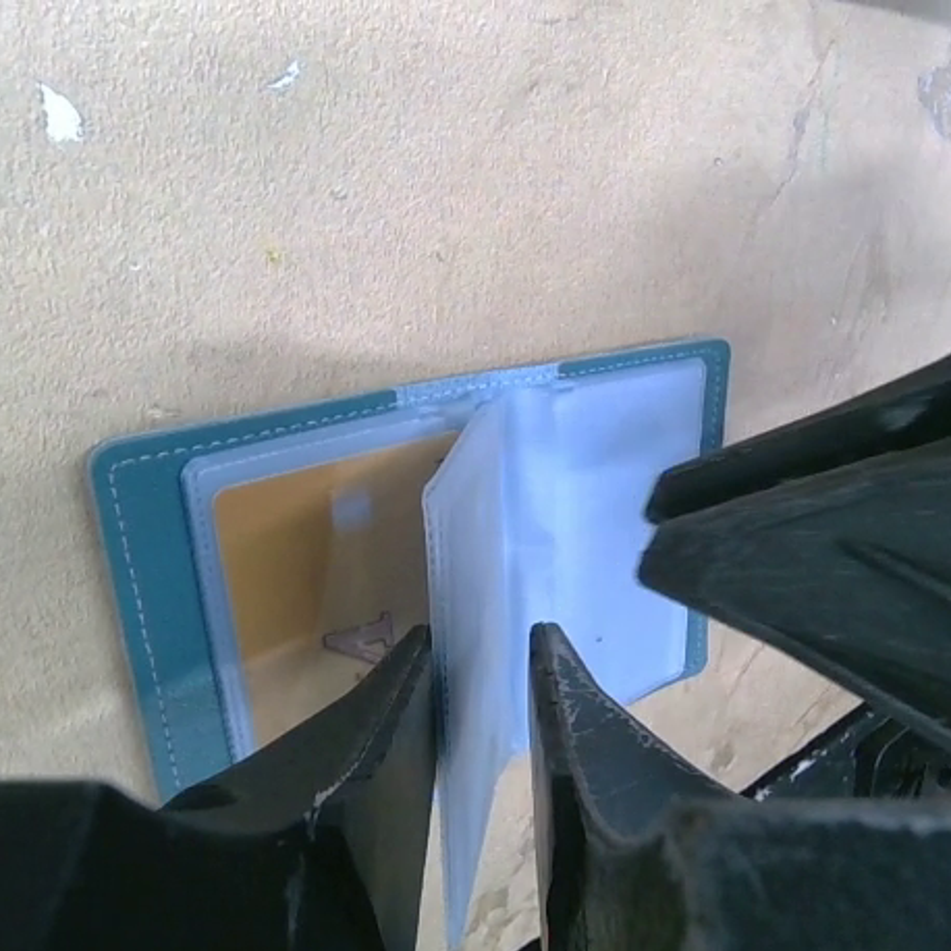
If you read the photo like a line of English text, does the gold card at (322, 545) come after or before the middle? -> before
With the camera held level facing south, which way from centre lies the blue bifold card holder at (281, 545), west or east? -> east
